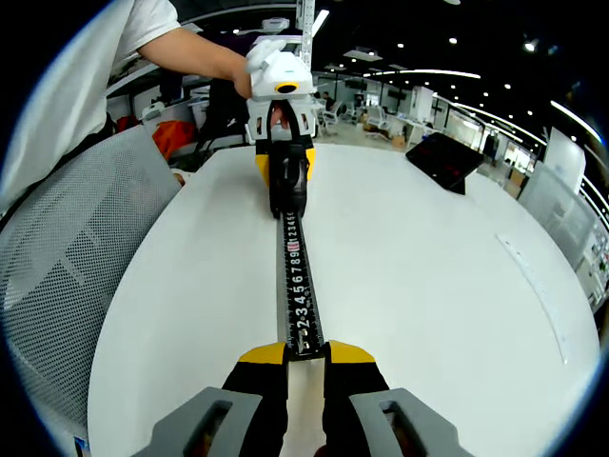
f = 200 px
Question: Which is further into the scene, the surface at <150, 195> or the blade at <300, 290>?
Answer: the surface at <150, 195>

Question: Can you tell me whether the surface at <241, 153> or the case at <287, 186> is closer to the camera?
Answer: the case at <287, 186>

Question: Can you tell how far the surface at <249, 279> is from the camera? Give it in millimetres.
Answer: ~176 mm

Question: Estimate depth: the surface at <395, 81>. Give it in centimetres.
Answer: ~378.8 cm

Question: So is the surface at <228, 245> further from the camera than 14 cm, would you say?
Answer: yep

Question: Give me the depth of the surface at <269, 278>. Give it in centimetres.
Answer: ~17.9 cm

